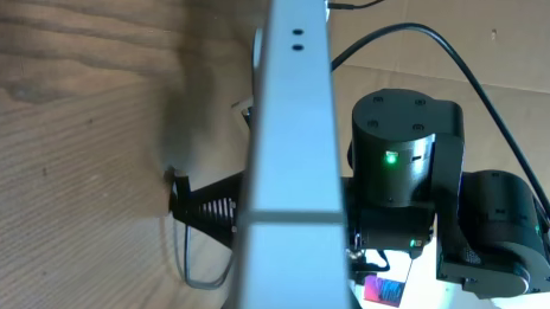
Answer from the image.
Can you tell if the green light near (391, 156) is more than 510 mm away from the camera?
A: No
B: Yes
A
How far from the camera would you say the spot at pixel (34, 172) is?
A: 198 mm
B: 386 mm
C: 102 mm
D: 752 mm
A
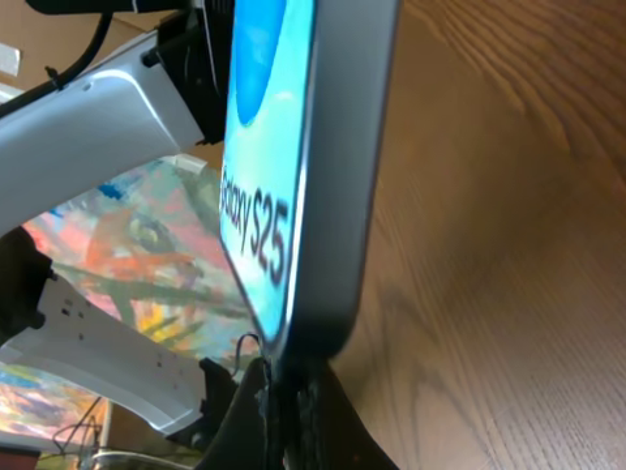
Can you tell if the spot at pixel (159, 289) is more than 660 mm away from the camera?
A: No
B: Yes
B
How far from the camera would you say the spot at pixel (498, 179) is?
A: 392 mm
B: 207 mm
A
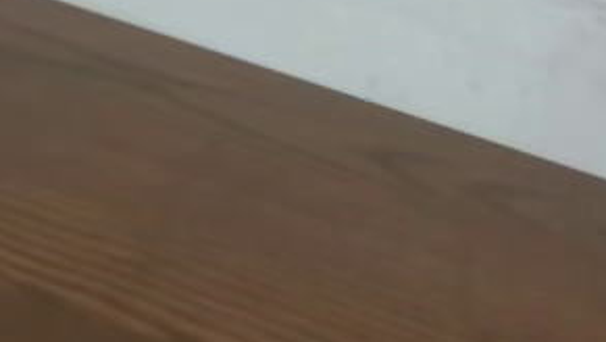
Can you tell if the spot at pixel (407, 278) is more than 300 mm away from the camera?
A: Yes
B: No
A
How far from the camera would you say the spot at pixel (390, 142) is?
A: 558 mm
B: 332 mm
A
